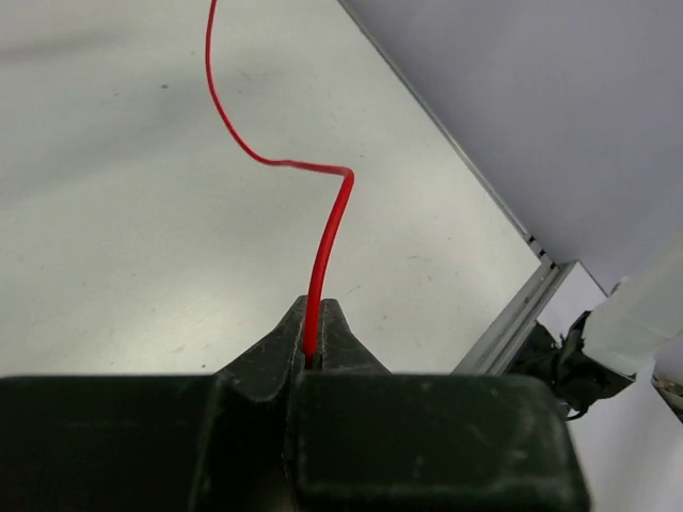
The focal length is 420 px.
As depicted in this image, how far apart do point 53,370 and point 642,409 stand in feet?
2.661

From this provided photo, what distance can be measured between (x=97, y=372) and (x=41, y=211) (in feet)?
0.515

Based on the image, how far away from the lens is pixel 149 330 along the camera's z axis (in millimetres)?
380

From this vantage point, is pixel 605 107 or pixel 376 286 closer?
pixel 376 286

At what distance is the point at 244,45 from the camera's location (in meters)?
0.577

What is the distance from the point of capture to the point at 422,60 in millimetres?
739

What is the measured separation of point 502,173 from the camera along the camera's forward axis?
73.8 cm

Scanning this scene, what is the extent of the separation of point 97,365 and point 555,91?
2.279 ft

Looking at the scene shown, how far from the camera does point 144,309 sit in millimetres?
385

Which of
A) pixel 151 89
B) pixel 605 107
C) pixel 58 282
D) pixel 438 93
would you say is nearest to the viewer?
pixel 58 282

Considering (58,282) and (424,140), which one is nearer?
(58,282)

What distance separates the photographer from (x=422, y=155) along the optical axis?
0.661 meters

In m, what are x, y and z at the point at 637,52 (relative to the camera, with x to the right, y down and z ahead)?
(0.402, -0.274, 0.548)

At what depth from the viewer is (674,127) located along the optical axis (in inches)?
22.00

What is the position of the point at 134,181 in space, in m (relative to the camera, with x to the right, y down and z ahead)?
(-0.204, -0.081, 0.428)

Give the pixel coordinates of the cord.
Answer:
[324, 244]

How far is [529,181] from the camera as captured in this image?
2.345 feet

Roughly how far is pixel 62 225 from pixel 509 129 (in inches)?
25.80
